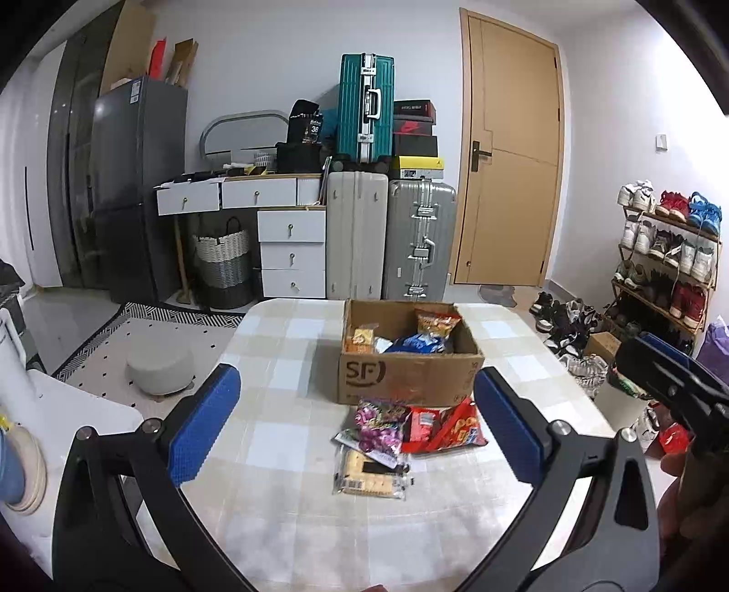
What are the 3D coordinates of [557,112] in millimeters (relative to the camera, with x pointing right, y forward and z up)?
(1799, 1679, 1562)

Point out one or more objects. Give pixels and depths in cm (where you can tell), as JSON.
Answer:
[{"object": "shoe rack", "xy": [665, 255]}, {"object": "grey stool", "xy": [160, 364], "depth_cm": 84.4}, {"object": "dark fridge", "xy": [132, 182], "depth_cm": 125.6}, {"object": "table stand suitcases", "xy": [392, 237], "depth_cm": 146.9}, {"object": "checked table", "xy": [283, 410], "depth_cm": 40.1}, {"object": "clear cracker pack", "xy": [369, 472]}]

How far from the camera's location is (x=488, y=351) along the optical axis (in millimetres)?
547

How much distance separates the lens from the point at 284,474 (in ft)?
0.961

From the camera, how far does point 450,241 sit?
1.464 meters

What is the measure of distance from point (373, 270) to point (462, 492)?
4.326ft

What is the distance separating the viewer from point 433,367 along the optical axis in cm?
37.0

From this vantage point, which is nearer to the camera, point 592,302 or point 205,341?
point 205,341

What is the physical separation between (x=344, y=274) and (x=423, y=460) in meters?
1.275

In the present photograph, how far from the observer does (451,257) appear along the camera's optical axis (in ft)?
6.993

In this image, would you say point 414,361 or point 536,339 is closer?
point 414,361

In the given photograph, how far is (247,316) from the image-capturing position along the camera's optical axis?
666 mm

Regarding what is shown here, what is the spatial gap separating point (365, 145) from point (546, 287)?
209.9cm

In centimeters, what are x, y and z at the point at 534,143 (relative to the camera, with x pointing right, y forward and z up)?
(149.3, 179.8, 119.5)

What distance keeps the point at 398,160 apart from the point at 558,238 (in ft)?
5.919

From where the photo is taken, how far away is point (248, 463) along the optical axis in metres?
0.301

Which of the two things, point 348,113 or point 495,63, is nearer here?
point 348,113

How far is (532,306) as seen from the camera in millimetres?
1757
